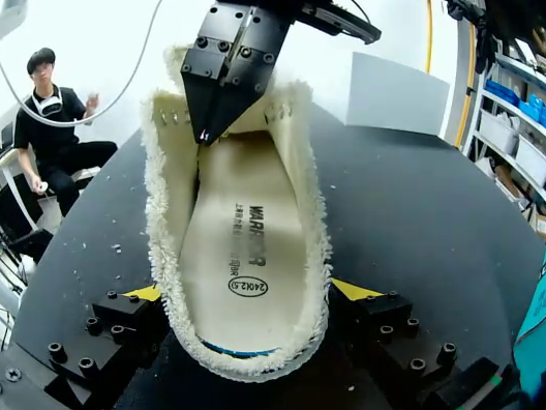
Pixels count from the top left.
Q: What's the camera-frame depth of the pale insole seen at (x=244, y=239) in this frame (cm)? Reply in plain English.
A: I'd say 11.5 centimetres.
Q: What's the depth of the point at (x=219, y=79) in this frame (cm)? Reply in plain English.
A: I'd say 9.4 centimetres.
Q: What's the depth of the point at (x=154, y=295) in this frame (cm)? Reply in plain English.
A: I'd say 7.7 centimetres.
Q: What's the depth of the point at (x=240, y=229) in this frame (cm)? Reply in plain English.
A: I'd say 12.0 centimetres.
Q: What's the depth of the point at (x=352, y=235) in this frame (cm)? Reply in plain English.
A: I'd say 16.0 centimetres.
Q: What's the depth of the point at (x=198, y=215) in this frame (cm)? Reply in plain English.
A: I'd say 12.4 centimetres.
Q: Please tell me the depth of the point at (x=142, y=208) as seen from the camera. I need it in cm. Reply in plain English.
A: It's about 17.5 centimetres away.
